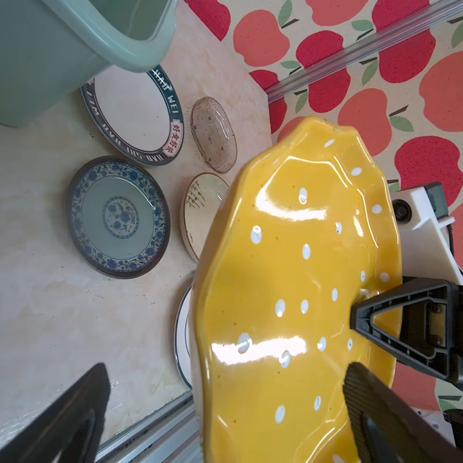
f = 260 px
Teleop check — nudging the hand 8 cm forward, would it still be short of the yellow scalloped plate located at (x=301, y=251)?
No
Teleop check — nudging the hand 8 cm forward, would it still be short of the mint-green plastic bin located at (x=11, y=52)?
Yes
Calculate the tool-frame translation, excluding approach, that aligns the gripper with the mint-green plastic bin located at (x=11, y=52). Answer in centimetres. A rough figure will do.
Shift 15 cm left and 11 cm up.
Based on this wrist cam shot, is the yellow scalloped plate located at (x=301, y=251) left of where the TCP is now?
No
